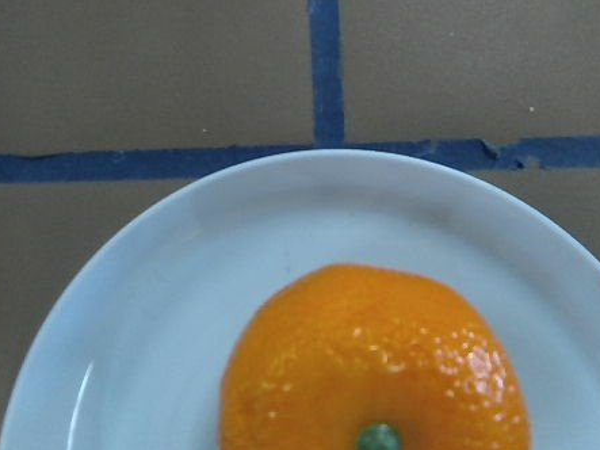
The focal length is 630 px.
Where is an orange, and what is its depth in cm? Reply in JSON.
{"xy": [360, 349], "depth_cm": 13.8}
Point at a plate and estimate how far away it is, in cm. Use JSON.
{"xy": [119, 377], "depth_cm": 18.3}
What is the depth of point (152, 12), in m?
0.21
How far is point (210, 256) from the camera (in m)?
0.19
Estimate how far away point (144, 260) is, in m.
0.18
